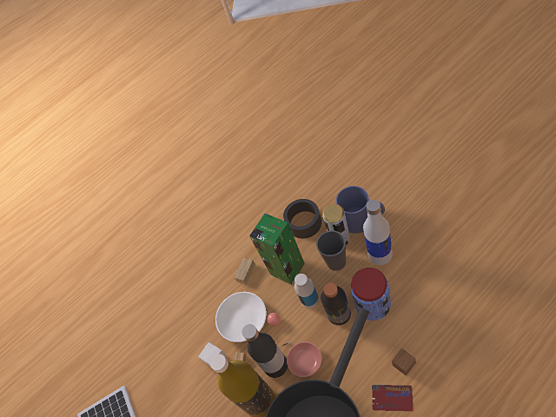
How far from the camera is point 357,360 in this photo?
1.205 m

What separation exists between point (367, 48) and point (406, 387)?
1.101 m

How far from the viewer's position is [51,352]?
140.0 centimetres

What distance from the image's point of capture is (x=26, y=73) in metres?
2.120

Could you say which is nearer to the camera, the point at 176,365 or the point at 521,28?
the point at 176,365

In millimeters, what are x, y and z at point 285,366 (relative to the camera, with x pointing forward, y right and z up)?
(1217, 17, -364)

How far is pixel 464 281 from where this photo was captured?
4.096 feet

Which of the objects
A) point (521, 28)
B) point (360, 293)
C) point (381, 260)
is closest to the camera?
point (360, 293)

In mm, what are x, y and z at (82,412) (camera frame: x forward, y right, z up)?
(1275, -474, -493)

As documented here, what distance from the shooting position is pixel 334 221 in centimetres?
126.5

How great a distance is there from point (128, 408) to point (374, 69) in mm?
1221

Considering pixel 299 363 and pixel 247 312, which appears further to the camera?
pixel 247 312

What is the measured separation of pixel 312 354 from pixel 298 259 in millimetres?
235

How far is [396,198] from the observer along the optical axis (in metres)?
1.414

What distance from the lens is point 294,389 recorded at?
43.83 inches

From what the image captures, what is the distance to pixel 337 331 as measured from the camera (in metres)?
1.253

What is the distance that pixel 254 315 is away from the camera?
1.319 meters

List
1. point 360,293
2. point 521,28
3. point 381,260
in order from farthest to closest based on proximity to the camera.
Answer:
point 521,28, point 381,260, point 360,293

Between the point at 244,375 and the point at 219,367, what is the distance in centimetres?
9.0

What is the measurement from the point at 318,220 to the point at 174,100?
76.0cm

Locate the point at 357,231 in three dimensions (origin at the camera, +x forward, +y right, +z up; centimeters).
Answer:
(137.6, 20.7, -6.0)

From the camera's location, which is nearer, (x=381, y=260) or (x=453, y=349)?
(x=453, y=349)

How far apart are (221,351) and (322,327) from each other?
0.816 ft
